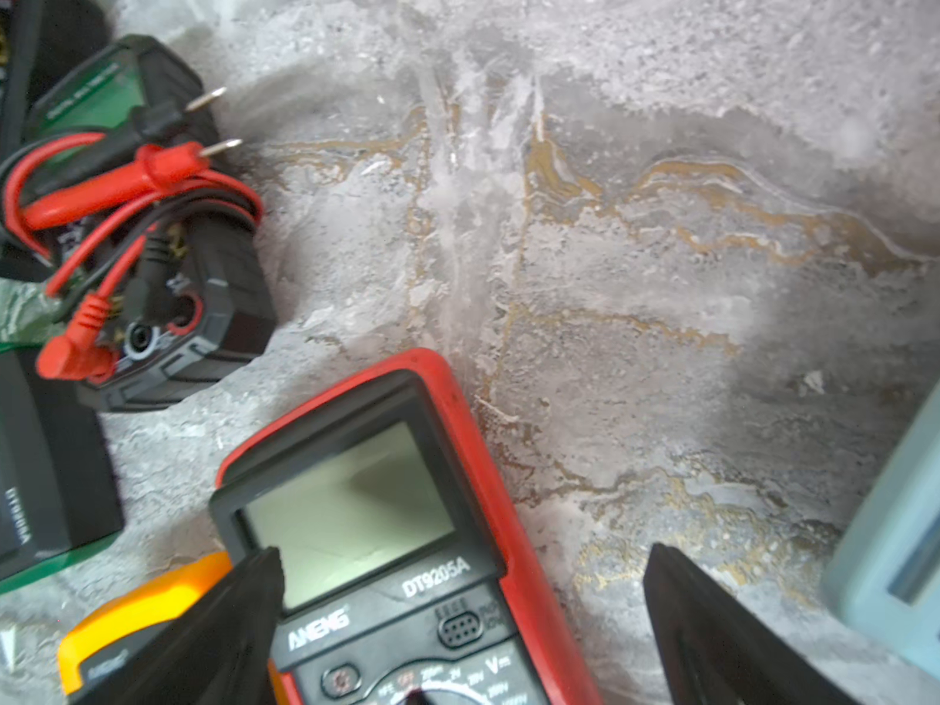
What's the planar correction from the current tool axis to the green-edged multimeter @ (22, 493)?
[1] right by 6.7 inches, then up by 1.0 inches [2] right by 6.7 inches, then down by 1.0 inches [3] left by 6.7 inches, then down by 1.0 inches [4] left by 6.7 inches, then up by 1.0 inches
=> 3
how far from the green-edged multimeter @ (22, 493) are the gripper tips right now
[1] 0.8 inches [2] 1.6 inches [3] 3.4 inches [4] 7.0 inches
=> 4
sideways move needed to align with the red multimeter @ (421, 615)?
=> Left by 0.6 inches.
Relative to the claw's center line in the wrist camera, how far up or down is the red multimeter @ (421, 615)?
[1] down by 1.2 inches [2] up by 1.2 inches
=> 1
